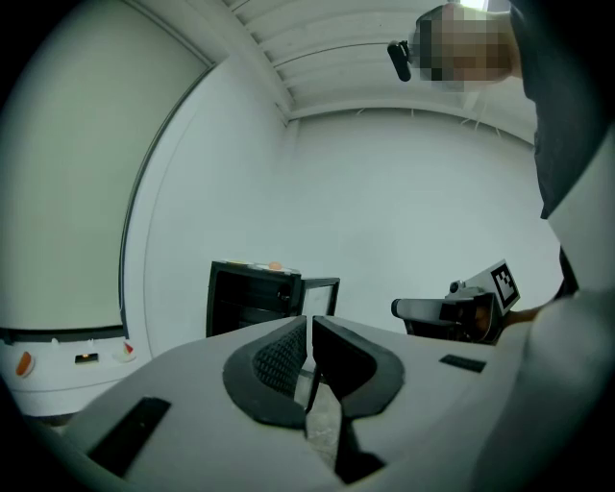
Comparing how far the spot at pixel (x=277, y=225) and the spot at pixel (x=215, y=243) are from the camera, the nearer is the spot at pixel (x=215, y=243).
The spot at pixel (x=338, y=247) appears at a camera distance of 1.138 m.
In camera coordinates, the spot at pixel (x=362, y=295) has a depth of 1.027 m.
